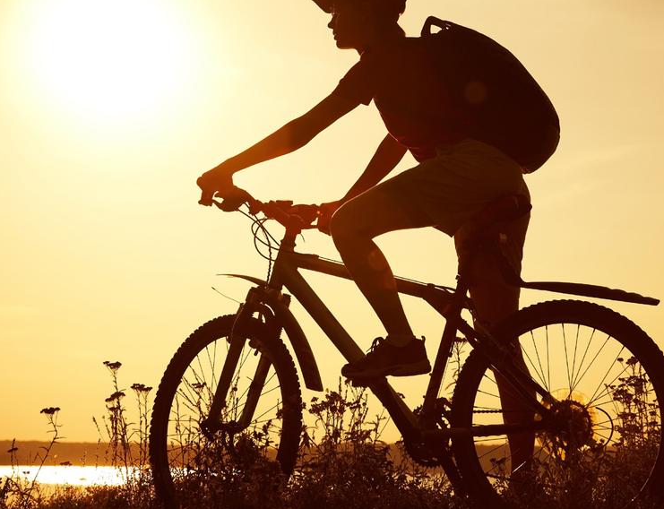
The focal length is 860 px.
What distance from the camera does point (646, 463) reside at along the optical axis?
512 centimetres

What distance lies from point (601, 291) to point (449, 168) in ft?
3.64

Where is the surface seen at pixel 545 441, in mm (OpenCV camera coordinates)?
(1235, 1083, 5103)

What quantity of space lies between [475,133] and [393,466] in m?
2.29

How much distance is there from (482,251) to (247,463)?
191cm

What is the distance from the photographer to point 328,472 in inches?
218

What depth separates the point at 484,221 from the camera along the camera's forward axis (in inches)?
199

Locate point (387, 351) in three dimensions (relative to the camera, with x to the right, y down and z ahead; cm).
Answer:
(32, 56, 501)

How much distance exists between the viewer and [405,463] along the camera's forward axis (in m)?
5.80

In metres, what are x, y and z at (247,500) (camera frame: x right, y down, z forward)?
(-0.48, 1.41, 4.95)

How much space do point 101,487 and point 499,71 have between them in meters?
3.71

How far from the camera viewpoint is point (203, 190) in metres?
5.33

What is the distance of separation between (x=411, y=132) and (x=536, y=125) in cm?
72

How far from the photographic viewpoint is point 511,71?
497 cm

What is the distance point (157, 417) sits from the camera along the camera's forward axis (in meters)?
5.45

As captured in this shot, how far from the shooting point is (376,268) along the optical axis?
503 centimetres

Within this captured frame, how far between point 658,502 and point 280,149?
290 cm

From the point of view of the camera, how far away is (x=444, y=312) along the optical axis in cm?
526
